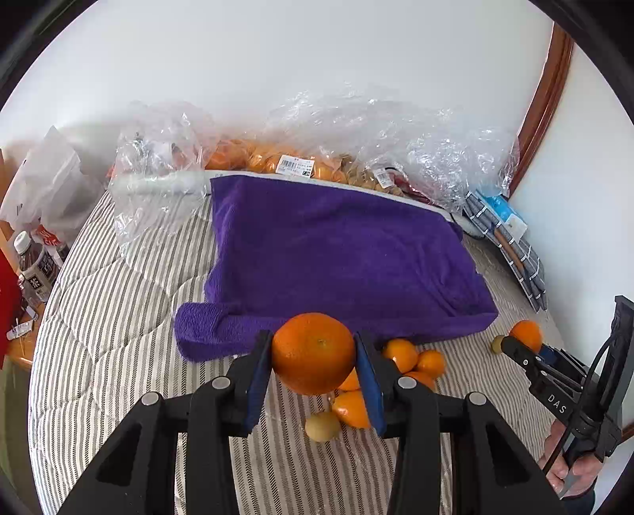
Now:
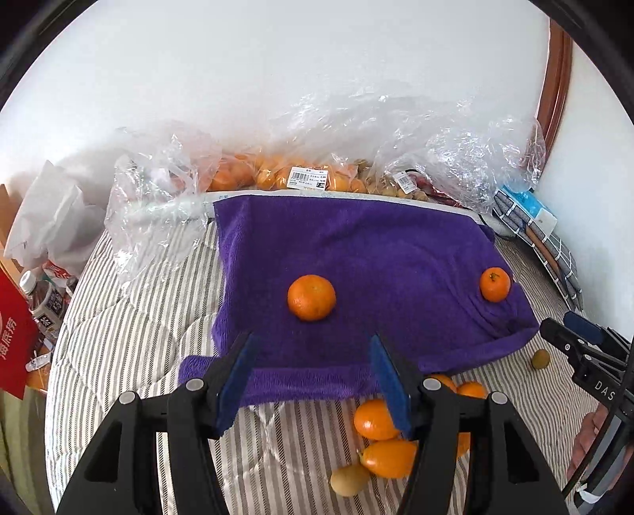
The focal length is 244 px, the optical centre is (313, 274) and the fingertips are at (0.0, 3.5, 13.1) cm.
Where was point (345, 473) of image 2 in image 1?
[318, 419]
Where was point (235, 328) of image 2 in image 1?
[226, 283]
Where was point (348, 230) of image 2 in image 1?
[328, 214]
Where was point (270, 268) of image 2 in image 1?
[258, 239]
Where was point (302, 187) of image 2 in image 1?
[290, 174]
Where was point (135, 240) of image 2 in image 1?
[136, 206]
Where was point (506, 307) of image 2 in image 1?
[468, 293]
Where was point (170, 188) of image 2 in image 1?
[172, 162]
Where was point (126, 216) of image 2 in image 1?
[130, 183]
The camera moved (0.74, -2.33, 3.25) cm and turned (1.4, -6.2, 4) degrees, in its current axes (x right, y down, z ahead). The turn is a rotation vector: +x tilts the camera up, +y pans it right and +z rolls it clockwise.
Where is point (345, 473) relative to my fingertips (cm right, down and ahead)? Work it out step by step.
Same point in image 1: (318, 419)
Lens distortion: too large to triangulate
Estimated depth ~ 11.9 cm
Right of the camera ~ 2.1 cm
Down from the camera ~ 13.0 cm
Offset = (right, down, depth) - fingertips = (2.1, 13.0, 11.9) - (0.0, 3.5, 13.1) = (2.1, 9.5, -1.2) cm
Is that point where the fingertips would close? no
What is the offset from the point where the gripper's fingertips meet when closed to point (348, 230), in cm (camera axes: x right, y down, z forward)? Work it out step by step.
Same point in image 1: (328, 214)
Lens distortion: too large to triangulate
Estimated depth ~ 28.4 cm
Right of the camera = (x - centre x) * depth / focal length = (348 - 313) * 28.4 / 244 = 4.1 cm
Down from the camera = (y - centre y) * depth / focal length = (230 - 274) * 28.4 / 244 = -5.1 cm
Offset = (right, down, depth) - fingertips = (4.1, -5.1, 28.4) - (0.0, 3.5, 13.1) = (4.1, -8.6, 15.3) cm
Is that point where the fingertips would close? no
